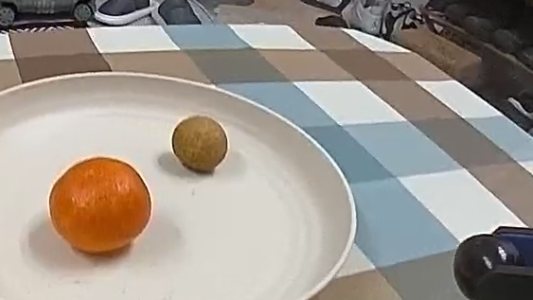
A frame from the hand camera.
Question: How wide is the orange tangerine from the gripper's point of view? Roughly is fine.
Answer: Roughly 5 cm

